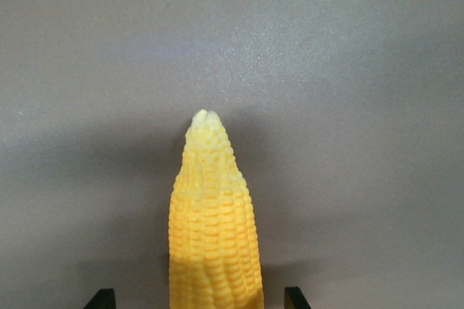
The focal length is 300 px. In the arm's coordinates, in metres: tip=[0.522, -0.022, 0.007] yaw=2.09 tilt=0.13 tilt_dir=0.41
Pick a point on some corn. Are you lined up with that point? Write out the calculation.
Corn: pixel (215, 284)
Where the gripper would land: (200, 293)
Error right in the picture ~ 0.009 m
Error up in the picture ~ 0.024 m
Picture right, in the arm's axes = (cos(yaw), sin(yaw)) = (cos(2.09), sin(2.09)) = (-0.496, 0.868)
Picture up, in the arm's axes = (-sin(yaw), cos(yaw)) = (-0.868, -0.496)
Move = error right * picture right + error up * picture up = 0.009 * (-0.496, 0.868) + 0.024 * (-0.868, -0.496) = (-0.025, -0.004) m
Goal = tip + move = (0.522, -0.022) + (-0.025, -0.004) = (0.497, -0.026) m
Distance to move = sqrt((-0.025)**2 + (-0.004)**2) = 0.025 m
Lined up (within 0.02 m)? 0.025 >= 0.02, so no
